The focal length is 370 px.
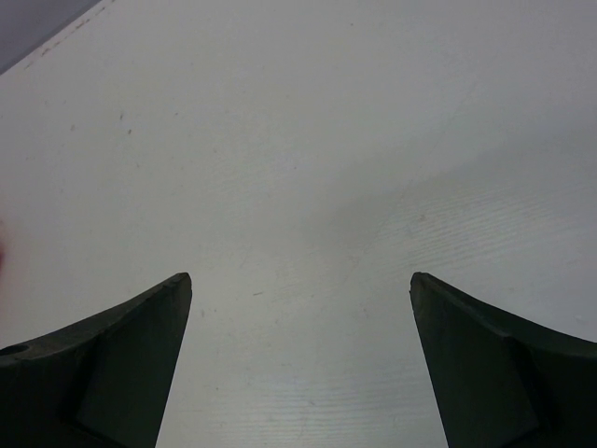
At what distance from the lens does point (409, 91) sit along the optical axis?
0.28 m

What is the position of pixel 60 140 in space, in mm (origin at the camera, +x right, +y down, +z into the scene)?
(-310, -113, 457)

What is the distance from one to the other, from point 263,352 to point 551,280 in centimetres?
21.6

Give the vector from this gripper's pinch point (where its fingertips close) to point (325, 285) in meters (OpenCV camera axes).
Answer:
(0.016, 0.026, 0.140)

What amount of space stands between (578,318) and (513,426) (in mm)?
184

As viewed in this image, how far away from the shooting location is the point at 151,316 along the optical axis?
0.11m

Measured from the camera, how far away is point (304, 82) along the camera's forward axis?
1.051 feet

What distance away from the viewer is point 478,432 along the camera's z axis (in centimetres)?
9.2

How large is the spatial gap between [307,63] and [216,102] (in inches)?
3.90

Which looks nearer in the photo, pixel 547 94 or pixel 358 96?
pixel 547 94

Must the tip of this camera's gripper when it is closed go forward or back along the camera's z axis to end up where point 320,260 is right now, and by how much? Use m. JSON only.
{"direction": "forward", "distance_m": 0.145}

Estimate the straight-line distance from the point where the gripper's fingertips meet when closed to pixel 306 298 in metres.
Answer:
0.15

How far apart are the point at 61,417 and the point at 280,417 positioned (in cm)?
25.0

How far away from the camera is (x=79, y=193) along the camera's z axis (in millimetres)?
427

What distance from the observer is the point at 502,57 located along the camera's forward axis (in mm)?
253

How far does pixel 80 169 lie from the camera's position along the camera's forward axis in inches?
17.01

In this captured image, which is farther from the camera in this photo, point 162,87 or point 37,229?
point 37,229

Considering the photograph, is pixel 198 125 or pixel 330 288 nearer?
pixel 330 288

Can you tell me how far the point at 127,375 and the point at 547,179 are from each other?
0.25 m

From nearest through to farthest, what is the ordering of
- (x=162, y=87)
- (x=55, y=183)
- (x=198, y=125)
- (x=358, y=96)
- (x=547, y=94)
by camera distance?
(x=547, y=94) → (x=358, y=96) → (x=198, y=125) → (x=162, y=87) → (x=55, y=183)

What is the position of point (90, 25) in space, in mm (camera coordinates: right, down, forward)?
(-273, -259, 460)

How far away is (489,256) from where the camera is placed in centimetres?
24.2

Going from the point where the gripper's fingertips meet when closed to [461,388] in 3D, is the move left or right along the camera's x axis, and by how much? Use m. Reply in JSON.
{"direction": "right", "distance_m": 0.045}

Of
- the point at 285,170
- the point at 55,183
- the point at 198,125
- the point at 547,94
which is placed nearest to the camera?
the point at 547,94

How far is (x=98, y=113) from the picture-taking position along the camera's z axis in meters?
0.43

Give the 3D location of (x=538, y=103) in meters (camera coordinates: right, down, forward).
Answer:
(0.154, -0.084, 0.240)

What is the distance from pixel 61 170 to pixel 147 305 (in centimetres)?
43.6
